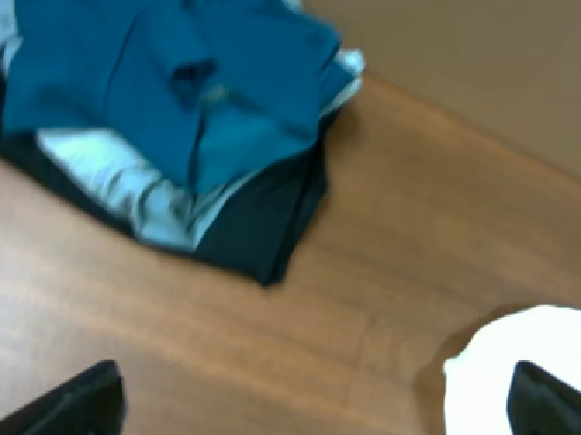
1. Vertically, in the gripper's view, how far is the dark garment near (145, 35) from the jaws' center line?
That's 4.8 cm up, gripper frame.
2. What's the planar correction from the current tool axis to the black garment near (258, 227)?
The sideways and vertical offset from the gripper's axis to the black garment near (258, 227) is 5.3 cm left and 10.2 cm down.
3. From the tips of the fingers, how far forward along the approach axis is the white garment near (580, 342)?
28.1 cm or so.
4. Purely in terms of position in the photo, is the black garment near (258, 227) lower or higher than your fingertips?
In the photo, the black garment near (258, 227) appears higher than the fingertips.
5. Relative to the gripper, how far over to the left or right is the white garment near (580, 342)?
Roughly 25.7 cm right.
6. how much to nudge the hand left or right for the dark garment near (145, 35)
Roughly 13.3 cm left for the dark garment near (145, 35).
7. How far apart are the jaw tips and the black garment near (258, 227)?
Approximately 29.9 cm.
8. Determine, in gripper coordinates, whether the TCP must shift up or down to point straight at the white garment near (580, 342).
In the tool frame, pointing straight at the white garment near (580, 342) requires the gripper to move down.
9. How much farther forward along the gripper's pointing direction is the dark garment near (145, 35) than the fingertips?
30.1 cm ahead.
